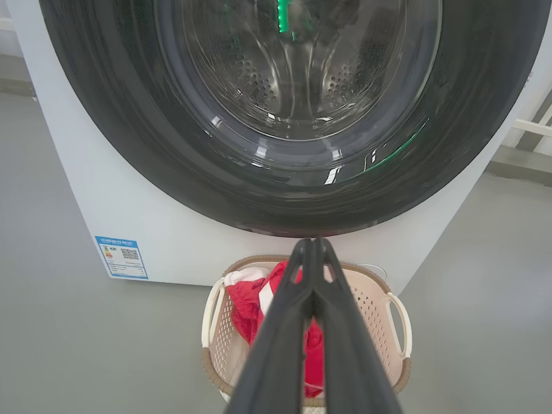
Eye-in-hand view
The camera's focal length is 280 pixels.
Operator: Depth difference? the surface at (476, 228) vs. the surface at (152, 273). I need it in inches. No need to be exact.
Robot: 11 in
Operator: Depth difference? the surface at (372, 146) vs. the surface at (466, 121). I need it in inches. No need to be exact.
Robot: 3 in
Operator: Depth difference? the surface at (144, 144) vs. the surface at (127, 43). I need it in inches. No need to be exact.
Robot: 2 in
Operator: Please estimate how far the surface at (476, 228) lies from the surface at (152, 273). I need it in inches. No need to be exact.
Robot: 37 in
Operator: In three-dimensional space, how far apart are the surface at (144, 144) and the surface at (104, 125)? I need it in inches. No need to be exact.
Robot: 2 in
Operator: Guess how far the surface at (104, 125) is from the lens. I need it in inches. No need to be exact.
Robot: 13 in
